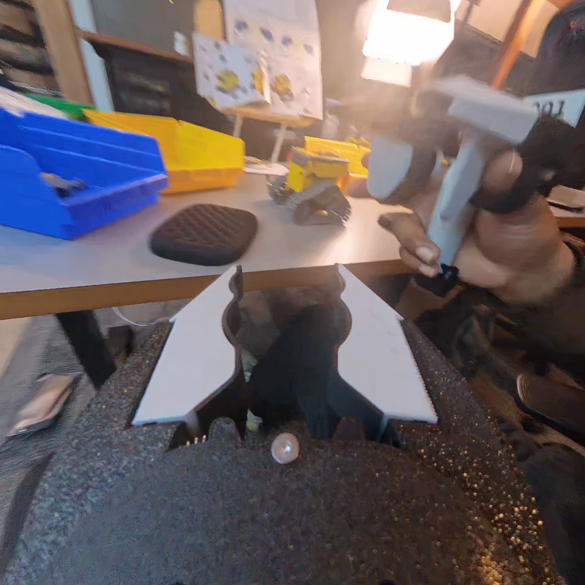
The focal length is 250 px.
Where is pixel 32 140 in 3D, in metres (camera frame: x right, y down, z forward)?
(-0.464, -0.271, 0.438)

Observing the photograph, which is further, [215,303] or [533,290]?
[533,290]

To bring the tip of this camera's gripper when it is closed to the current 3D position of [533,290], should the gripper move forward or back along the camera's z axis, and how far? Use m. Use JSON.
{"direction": "forward", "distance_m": 0.054}

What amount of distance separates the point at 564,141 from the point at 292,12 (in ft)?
2.991

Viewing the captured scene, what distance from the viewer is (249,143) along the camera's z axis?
4.990ft

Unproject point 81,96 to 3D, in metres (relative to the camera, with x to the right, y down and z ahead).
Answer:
(-1.699, -1.577, 1.974)

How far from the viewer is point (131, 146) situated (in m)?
0.418

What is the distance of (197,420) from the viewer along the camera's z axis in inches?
2.46

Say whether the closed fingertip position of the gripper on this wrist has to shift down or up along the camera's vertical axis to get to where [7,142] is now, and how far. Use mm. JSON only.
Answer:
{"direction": "up", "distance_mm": 248}

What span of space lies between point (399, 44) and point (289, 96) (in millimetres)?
448

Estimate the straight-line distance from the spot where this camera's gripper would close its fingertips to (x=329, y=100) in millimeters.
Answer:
1014

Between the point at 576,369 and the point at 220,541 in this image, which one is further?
the point at 576,369

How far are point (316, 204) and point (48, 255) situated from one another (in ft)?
1.300

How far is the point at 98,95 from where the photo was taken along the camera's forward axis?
244.3cm

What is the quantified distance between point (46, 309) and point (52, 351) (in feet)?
3.099

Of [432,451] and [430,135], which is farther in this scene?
[430,135]

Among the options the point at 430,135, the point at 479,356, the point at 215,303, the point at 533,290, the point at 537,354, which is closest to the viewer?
the point at 215,303

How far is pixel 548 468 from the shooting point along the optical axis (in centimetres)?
24.7

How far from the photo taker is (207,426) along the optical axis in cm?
6.5

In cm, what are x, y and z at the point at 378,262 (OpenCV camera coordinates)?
(14.2, -4.9, 40.4)

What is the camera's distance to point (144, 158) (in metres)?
0.424

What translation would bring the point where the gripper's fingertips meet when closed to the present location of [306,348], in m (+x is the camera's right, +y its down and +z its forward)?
(0.017, 0.083, 0.149)

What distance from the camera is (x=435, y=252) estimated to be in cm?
18.7

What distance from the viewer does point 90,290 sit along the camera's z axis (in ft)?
0.825

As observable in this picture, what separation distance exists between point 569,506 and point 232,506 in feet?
1.180

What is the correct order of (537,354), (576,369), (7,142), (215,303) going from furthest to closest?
(537,354) > (7,142) > (576,369) > (215,303)

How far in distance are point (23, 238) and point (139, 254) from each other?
0.134 meters
